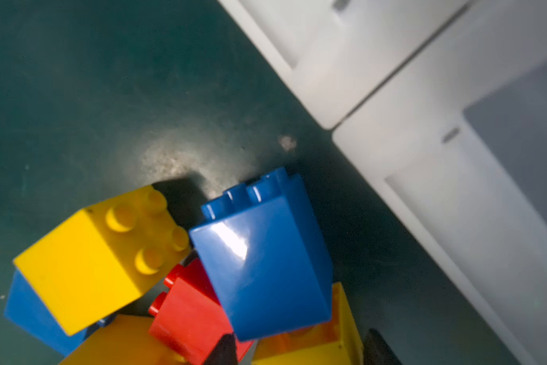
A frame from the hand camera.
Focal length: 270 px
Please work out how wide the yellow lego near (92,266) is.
About 0.033 metres.
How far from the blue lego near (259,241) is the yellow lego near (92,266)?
approx 0.059 metres
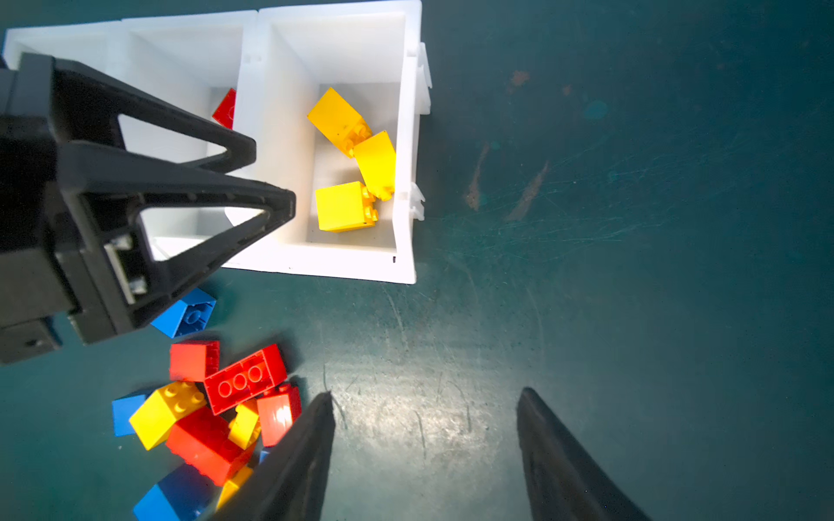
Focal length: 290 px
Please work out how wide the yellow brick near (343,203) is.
About 0.046 metres.
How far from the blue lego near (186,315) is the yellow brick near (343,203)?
approx 0.179 metres
